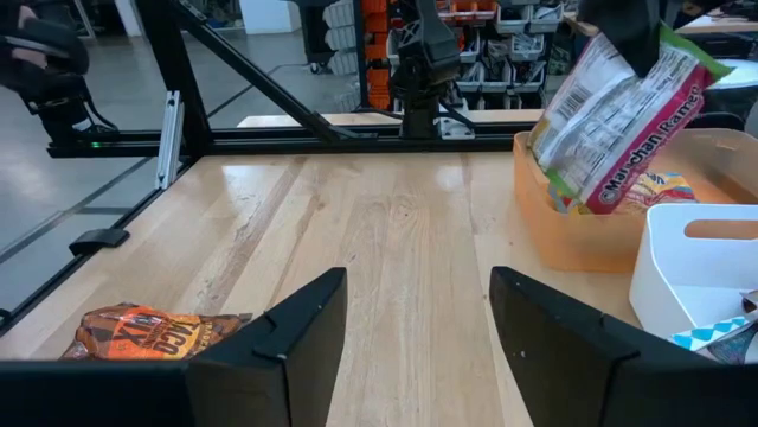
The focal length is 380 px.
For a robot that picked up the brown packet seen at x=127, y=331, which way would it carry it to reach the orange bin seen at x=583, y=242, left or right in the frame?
right
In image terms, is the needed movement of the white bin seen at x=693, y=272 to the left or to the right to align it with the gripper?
left
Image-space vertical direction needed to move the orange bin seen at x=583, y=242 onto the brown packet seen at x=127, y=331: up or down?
down
